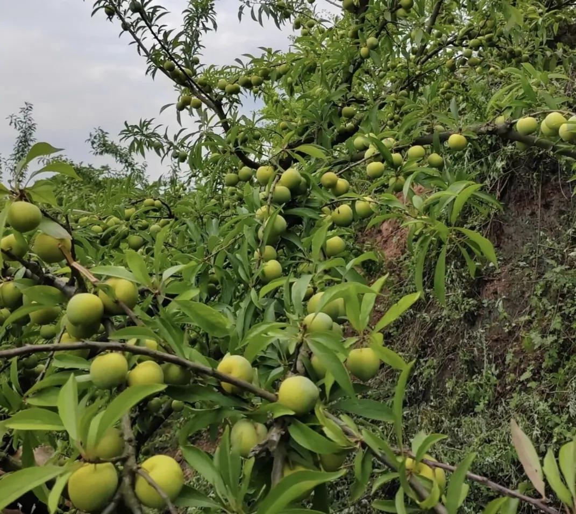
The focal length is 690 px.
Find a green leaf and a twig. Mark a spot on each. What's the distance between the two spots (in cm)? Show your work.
Green leaf: at (400, 401), depth ≈ 64.2 cm
Twig: at (493, 486), depth ≈ 62.5 cm
Difference across the image ≈ 10.9 cm
Depth difference = 64.2 - 62.5 = 1.7 cm
Total distance = √(difference across the image² + depth difference²) = √(10.9² + 1.7²) = 11.0 cm
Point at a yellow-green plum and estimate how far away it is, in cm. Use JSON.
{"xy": [162, 479], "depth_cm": 61.2}
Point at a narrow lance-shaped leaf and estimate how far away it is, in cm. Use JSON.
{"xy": [527, 457], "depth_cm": 63.6}
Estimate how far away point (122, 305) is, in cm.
71.8
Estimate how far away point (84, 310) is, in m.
0.69
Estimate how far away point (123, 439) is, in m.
0.63
